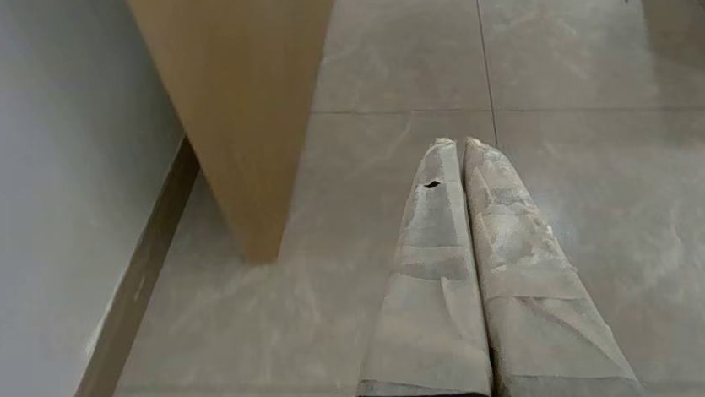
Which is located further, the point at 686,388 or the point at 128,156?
the point at 128,156

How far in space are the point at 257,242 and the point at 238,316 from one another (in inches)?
4.67

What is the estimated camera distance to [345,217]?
100.1 centimetres

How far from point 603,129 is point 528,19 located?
0.447 meters

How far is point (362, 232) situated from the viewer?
97.2 centimetres

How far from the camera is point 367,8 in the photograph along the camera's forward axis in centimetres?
149.2

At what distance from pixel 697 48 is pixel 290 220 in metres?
1.053

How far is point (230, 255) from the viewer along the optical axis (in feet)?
3.184

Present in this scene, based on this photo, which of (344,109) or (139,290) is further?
(344,109)

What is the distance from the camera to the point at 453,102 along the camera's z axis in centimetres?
118.5

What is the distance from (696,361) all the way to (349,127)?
2.485 feet

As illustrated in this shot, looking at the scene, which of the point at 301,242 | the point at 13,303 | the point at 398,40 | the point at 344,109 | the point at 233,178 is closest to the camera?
the point at 13,303

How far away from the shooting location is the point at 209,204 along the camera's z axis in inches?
41.54

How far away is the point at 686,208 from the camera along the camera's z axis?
3.036 ft

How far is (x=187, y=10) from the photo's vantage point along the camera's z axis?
60.0cm

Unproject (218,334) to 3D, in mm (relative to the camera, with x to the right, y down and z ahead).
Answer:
(-202, 207, 869)

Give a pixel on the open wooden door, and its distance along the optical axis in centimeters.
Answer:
[233, 26], 73.4 centimeters

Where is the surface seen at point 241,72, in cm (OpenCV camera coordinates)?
(-14.9, -17.3, 76.8)
